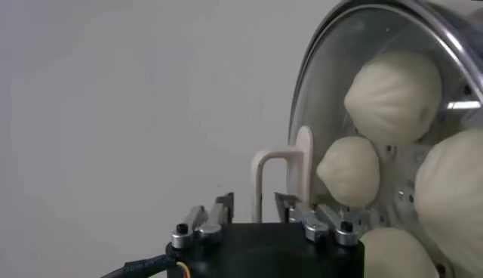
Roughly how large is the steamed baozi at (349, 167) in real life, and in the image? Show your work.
Physical size ≈ 6.9 cm
Endpoints: (333, 143), (372, 200)
Size in pixels = √((372 − 333)² + (200 − 143)²) = 69 px
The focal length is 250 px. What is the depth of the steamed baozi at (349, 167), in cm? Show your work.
Depth = focal length × physical size / size in pixels = 250 × 6.9 / 69 = 25.0 cm
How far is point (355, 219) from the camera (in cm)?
29.5
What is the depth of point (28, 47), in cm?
47.6
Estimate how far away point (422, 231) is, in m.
0.20
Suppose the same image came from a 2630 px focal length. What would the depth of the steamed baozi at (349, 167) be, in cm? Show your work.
Depth = focal length × physical size / size in pixels = 2630 × 6.9 / 69 = 263.0 cm
